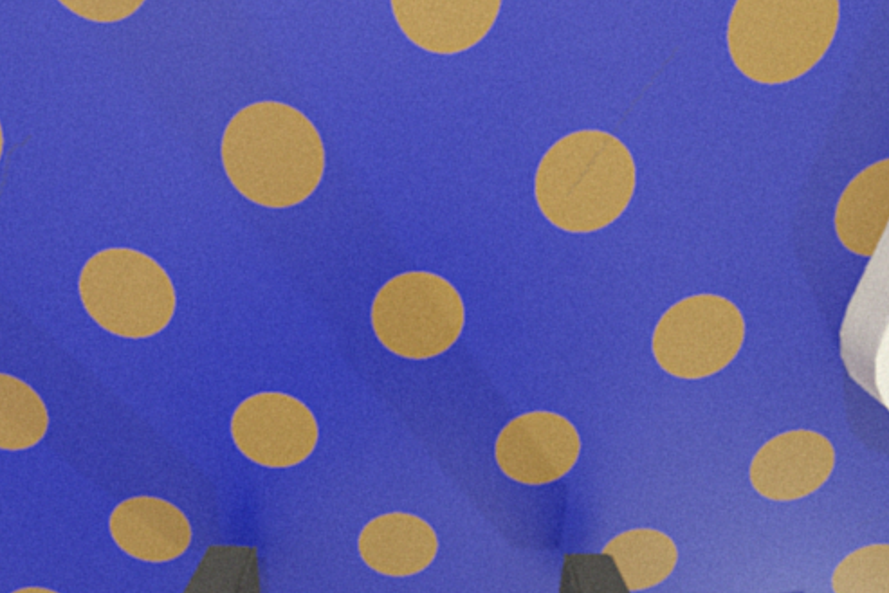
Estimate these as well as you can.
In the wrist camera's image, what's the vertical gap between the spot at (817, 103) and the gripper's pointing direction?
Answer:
9.6cm up
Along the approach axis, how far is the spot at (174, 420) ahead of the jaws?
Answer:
0.7cm
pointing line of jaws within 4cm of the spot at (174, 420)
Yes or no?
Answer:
No
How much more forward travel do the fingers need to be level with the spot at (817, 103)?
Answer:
0.8cm
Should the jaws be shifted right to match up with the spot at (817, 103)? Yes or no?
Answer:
Yes
